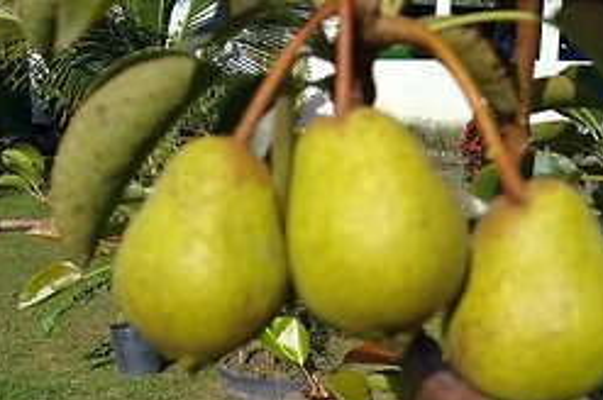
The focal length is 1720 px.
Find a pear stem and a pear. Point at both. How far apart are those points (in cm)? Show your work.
Pear stem: pixel (465, 86), depth ≈ 54.3 cm
Pear: pixel (543, 303), depth ≈ 54.3 cm
Offset in the image plane ≈ 7.3 cm
Depth offset = 54.3 − 54.3 = 0.0 cm
Straight-line distance = √(offset in the image plane² + depth offset²) = √(7.3² + 0.0²) = 7.3 cm
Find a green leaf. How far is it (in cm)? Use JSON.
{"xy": [118, 142], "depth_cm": 64.3}
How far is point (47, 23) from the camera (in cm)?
72.3
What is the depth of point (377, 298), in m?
0.542
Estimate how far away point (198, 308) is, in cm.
57.2
